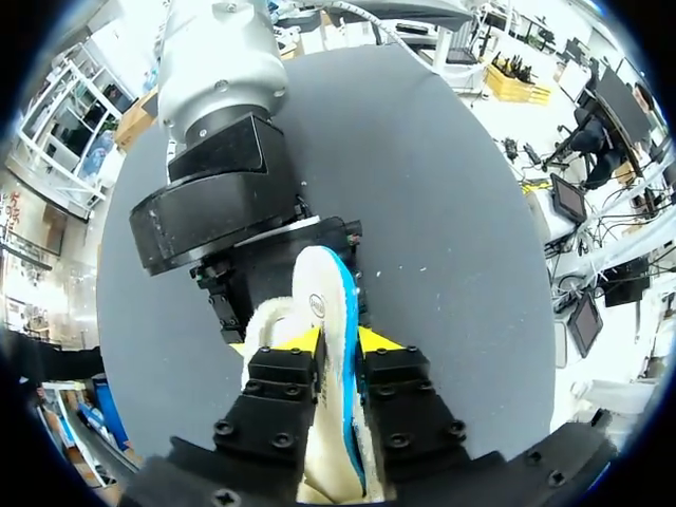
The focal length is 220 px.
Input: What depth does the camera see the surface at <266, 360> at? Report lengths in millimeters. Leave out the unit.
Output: 81
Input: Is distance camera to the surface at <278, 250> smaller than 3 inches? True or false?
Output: False
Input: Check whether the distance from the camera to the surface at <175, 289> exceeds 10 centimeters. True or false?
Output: True
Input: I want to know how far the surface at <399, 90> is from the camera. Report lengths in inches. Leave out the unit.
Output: 9.8
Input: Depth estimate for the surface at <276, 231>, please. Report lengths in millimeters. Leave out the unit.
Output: 122
